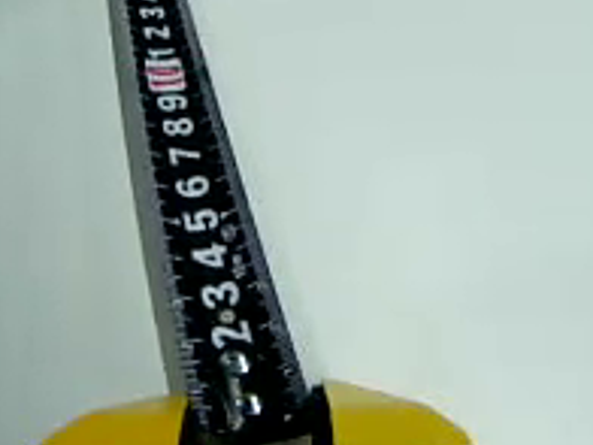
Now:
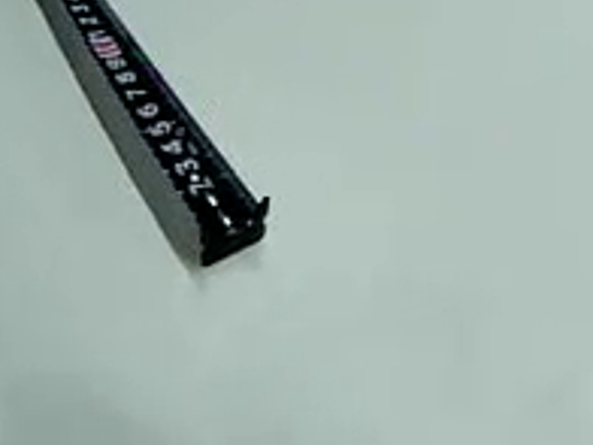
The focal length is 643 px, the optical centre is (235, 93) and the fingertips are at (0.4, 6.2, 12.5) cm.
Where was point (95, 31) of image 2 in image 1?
[160, 49]
